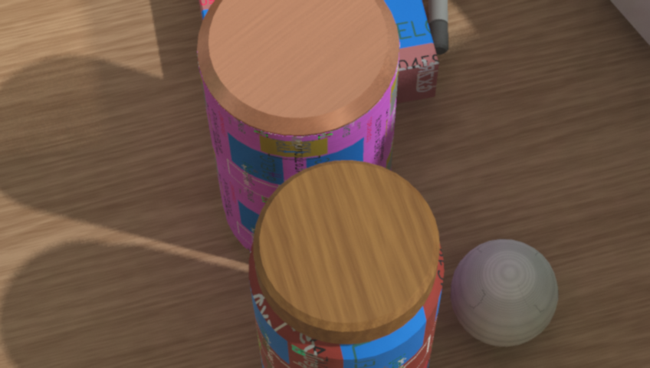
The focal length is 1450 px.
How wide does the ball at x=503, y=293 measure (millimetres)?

39 millimetres

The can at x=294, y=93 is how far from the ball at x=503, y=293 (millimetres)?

117 millimetres

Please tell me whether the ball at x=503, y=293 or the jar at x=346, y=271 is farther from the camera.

the ball

